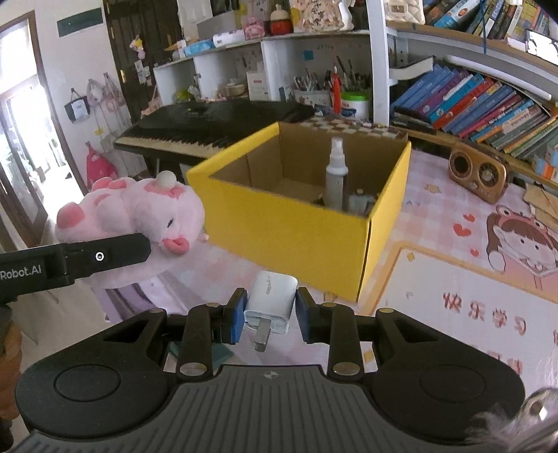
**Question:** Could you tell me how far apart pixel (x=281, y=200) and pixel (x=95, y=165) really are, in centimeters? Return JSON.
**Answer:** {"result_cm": 244.7}

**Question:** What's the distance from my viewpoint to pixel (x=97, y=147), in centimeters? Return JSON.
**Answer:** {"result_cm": 196.6}

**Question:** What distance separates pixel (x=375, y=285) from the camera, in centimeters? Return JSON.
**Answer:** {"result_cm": 28.8}

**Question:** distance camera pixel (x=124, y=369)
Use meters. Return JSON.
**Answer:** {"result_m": 0.051}

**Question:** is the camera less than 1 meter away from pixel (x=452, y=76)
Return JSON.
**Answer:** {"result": true}

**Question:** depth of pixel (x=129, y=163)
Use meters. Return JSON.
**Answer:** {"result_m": 2.278}

